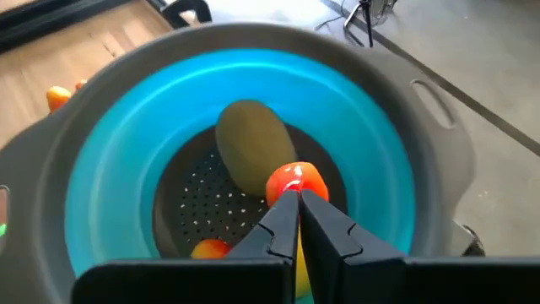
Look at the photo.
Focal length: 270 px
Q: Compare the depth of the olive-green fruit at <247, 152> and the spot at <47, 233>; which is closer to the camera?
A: spot at <47, 233>
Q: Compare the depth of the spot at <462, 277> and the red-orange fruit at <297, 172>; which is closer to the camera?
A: spot at <462, 277>
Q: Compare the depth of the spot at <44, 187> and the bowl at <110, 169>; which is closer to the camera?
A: spot at <44, 187>
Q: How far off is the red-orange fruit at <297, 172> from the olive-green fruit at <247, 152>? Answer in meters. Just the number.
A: 0.050
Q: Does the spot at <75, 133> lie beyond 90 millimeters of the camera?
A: Yes
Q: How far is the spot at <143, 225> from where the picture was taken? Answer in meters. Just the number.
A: 0.172
